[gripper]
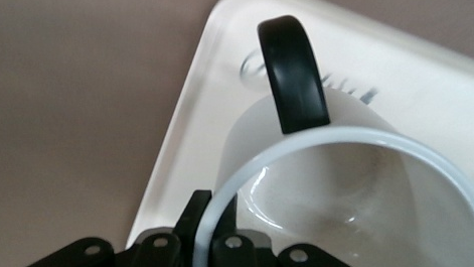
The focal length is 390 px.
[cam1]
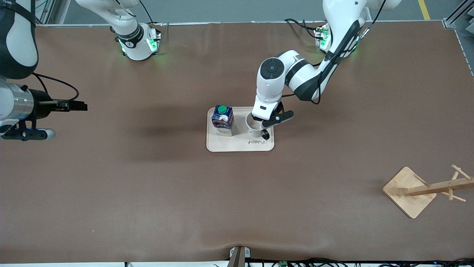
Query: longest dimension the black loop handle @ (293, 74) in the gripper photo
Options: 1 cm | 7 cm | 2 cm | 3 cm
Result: 3 cm
